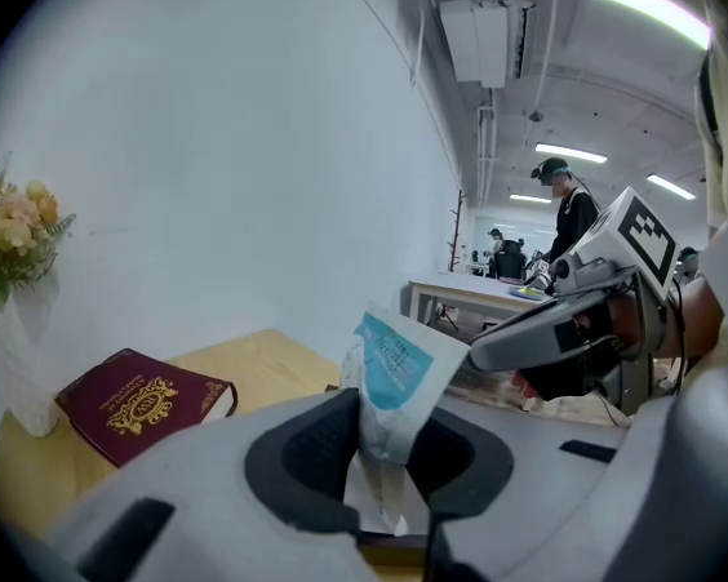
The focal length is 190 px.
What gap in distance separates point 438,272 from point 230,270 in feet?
5.399

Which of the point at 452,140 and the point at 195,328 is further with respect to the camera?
the point at 452,140

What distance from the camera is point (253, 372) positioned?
0.298 m

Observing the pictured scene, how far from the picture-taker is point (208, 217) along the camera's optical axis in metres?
0.297

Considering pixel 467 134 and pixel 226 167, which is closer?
pixel 226 167

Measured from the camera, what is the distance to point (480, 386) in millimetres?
1250

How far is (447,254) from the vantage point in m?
2.476

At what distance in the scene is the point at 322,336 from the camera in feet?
2.068

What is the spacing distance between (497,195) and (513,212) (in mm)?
535

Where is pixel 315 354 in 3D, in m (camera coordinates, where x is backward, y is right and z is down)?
(-0.388, -0.101, 0.131)

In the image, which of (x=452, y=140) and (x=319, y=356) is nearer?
(x=319, y=356)

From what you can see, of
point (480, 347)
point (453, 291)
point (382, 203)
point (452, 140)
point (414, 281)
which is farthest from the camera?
point (452, 140)

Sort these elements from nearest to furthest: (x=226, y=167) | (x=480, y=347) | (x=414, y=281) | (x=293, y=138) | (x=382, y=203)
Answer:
(x=480, y=347) → (x=226, y=167) → (x=293, y=138) → (x=382, y=203) → (x=414, y=281)

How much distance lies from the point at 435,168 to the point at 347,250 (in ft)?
4.657

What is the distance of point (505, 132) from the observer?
195.5 cm

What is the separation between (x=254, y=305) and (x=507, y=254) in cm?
228.3

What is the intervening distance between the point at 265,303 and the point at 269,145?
1.197 feet

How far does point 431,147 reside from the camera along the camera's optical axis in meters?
1.329

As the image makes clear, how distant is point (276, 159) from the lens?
384mm

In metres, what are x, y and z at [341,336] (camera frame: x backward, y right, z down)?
(-0.722, -0.086, 0.171)

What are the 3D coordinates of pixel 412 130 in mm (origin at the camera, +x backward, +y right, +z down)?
(-963, 277, -970)

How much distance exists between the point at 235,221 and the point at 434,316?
2.110m

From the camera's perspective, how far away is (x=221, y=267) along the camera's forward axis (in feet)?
1.107
